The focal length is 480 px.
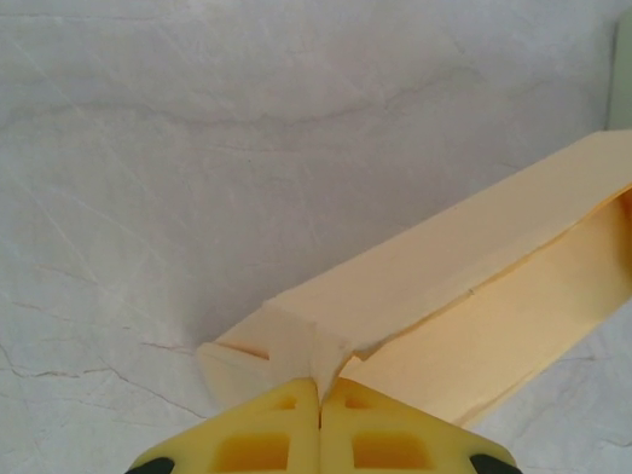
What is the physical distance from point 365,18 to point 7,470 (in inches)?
10.80

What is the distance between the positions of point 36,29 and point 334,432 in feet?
0.752

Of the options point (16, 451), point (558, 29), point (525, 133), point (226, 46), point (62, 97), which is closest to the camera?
point (16, 451)

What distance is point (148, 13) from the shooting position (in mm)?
229

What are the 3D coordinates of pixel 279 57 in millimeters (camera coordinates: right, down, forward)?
(-19, -95, 247)

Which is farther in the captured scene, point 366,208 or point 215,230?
point 366,208

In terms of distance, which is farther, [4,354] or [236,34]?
[236,34]

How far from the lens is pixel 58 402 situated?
0.634 ft

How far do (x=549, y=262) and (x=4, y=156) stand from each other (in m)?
0.218

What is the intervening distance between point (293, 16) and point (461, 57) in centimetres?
10.5

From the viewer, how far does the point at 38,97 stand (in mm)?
208

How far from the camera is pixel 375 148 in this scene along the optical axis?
0.256 meters

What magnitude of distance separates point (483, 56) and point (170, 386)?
0.257 metres

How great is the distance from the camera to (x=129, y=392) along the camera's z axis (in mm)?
202

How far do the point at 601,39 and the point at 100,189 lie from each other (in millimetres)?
337

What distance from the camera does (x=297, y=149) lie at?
243 mm

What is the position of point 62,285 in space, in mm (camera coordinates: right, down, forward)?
(-107, 21, 200)

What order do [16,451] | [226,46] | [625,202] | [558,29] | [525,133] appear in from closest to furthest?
[625,202], [16,451], [226,46], [525,133], [558,29]

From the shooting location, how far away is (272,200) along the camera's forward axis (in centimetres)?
23.4

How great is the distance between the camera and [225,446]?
0.229 feet

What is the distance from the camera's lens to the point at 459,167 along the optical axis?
0.271 meters

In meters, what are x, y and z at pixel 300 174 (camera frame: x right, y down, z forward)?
(-0.008, -0.032, 0.241)

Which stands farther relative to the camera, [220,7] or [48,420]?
[220,7]
